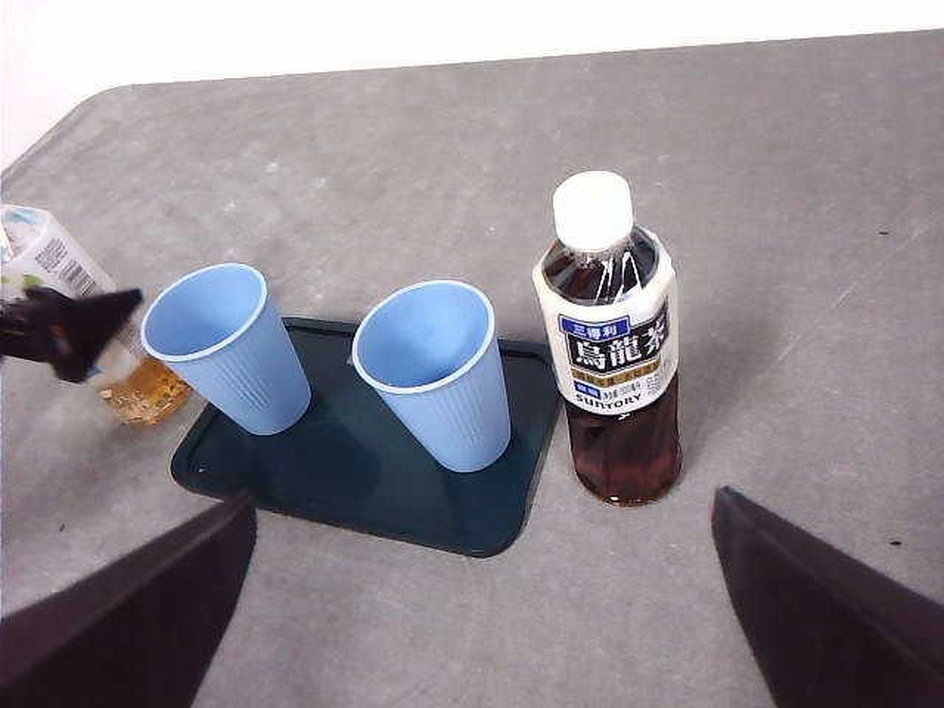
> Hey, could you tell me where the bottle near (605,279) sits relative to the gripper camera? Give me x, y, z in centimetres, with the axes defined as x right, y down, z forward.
(5.0, -3.0, 27.4)
